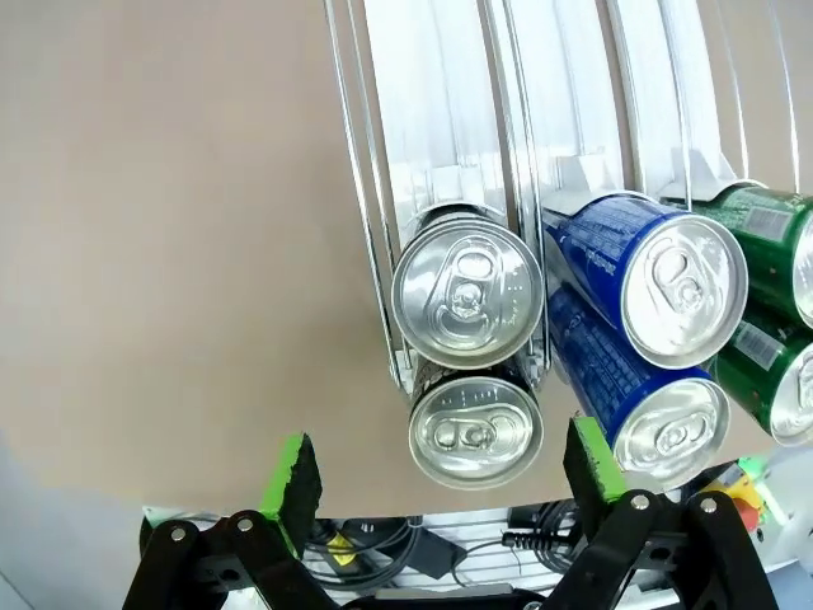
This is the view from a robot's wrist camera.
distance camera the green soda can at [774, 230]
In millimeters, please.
Its depth is about 136 millimetres.
